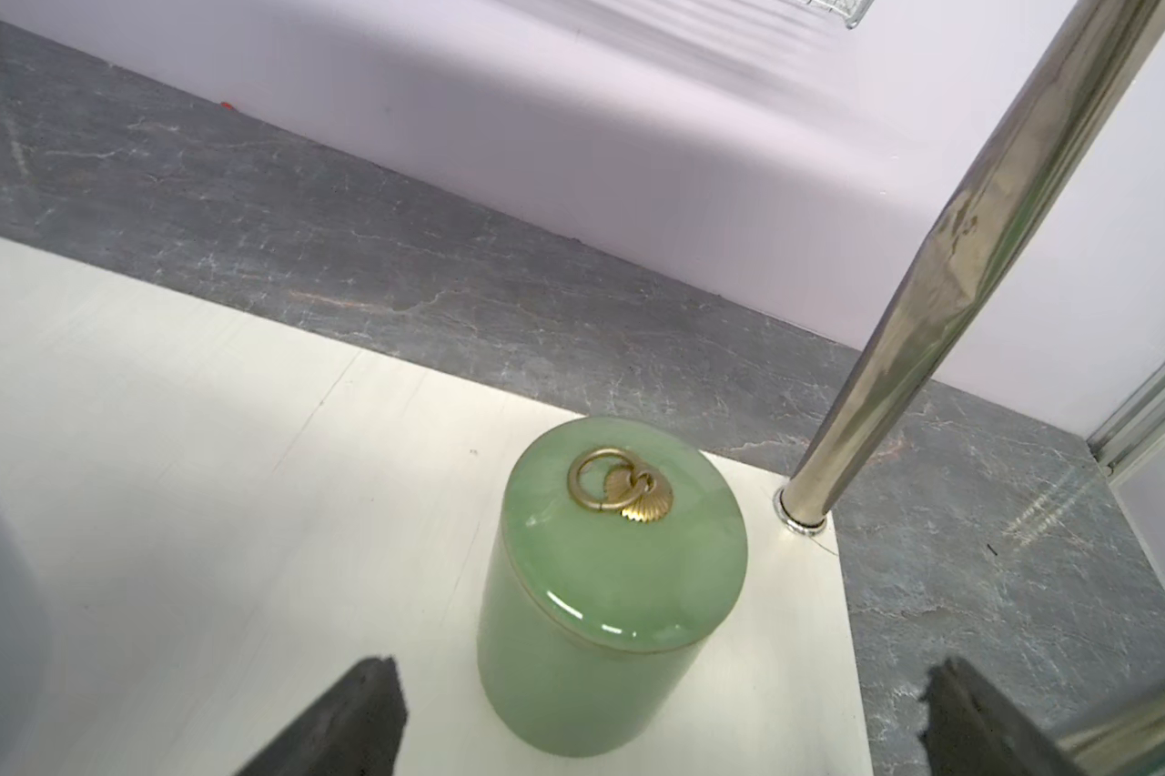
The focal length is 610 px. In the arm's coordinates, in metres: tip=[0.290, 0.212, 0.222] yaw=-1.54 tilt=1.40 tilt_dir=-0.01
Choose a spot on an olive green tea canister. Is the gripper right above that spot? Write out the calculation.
Olive green tea canister: at (616, 586)
Going straight down, the gripper lands: below the picture
Error right in the picture: about 0.004 m
Error up in the picture: about 0.056 m
Picture right, in the arm's axes = (cos(yaw), sin(yaw)) = (cos(-1.54), sin(-1.54)) = (0.031, -1.000)
Picture up, in the arm's axes = (-sin(yaw), cos(yaw)) = (1.000, 0.031)
Move = error right * picture right + error up * picture up = 0.004 * (0.031, -1.000) + 0.056 * (1.000, 0.031) = (0.056, -0.002) m
New position = tip + move = (0.290, 0.212) + (0.056, -0.002) = (0.346, 0.210) m
Distance to move = sqrt(0.056^2 + (-0.002)^2) = 0.056 m
Lined up (within 0.02 m)? 0.056 >= 0.02, so no
